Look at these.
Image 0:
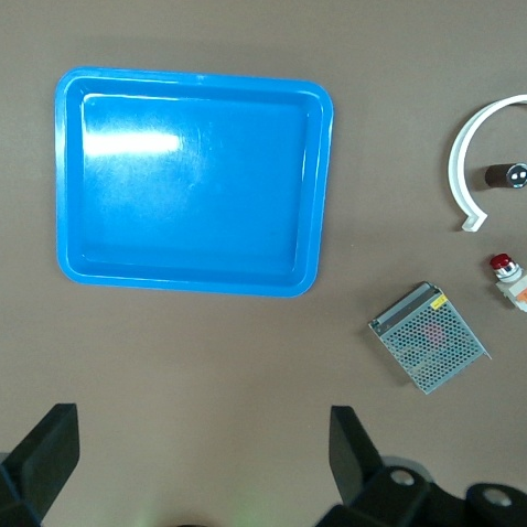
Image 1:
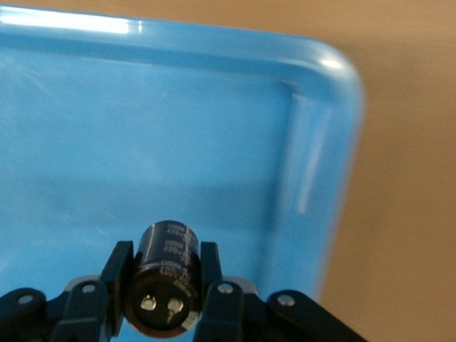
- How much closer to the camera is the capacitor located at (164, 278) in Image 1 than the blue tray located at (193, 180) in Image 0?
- 0.427m
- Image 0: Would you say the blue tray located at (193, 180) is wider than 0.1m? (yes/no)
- yes
